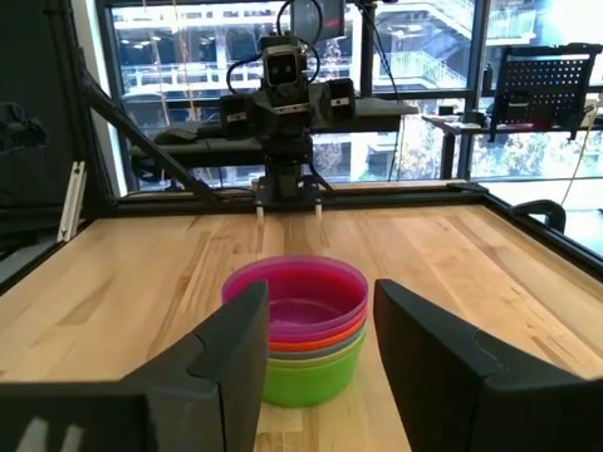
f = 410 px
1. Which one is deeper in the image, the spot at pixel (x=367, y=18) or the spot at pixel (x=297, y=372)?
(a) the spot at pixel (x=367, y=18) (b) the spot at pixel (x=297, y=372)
(a) the spot at pixel (x=367, y=18)
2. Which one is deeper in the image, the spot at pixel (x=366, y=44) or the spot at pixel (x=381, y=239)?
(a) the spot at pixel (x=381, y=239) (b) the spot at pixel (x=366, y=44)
(b) the spot at pixel (x=366, y=44)
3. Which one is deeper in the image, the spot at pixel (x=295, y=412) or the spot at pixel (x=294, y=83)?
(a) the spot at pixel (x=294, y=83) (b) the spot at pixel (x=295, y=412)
(a) the spot at pixel (x=294, y=83)
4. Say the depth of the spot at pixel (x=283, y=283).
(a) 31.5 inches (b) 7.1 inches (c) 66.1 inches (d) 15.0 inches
(d) 15.0 inches
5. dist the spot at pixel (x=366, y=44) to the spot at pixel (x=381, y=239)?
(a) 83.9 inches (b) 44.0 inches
(b) 44.0 inches
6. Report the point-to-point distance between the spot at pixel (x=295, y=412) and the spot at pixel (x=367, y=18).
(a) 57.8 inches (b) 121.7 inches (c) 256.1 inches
(a) 57.8 inches
